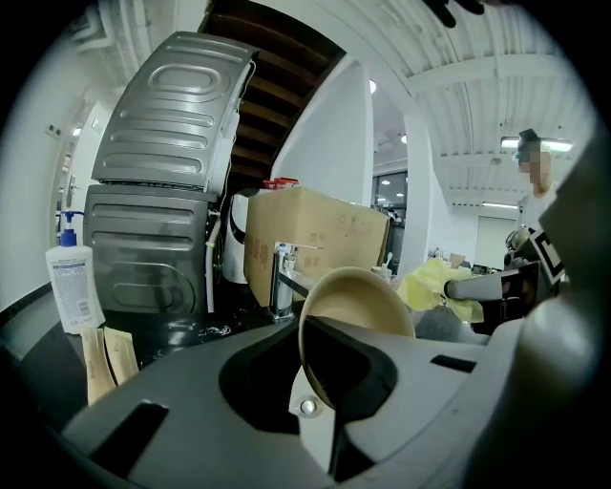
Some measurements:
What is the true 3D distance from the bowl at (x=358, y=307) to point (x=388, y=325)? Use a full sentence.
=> The vector from the bowl at (x=358, y=307) to point (x=388, y=325) has a length of 1.6 inches.
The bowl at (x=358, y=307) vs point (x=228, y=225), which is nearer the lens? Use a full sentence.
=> Looking at the bowl at (x=358, y=307) and point (x=228, y=225), the camera sits closer to the bowl at (x=358, y=307).
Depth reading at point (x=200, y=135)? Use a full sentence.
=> Relative to the camera, point (x=200, y=135) sits at a depth of 14.7 inches.
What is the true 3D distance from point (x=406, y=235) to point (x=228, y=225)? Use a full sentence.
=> Measured in 3D, the distance from point (x=406, y=235) to point (x=228, y=225) is 68.4 inches.
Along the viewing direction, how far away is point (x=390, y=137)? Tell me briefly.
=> In camera coordinates, point (x=390, y=137) has a depth of 129.2 inches.
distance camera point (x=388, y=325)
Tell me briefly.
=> The range from the camera to point (x=388, y=325) is 5.2 inches.
